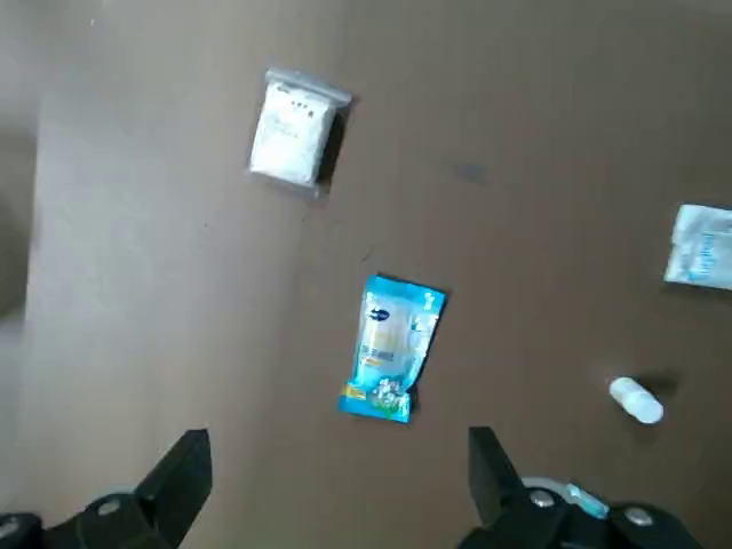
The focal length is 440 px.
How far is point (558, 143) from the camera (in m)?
0.485
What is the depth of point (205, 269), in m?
0.529
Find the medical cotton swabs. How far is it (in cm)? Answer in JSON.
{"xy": [391, 349], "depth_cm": 53.5}
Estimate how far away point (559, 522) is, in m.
0.088
